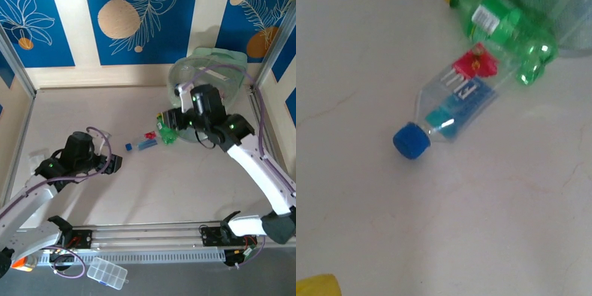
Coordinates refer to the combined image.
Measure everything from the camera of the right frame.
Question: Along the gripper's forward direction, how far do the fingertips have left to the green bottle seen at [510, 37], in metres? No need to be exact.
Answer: 0.30

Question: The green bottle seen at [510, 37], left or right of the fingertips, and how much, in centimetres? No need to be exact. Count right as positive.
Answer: 5

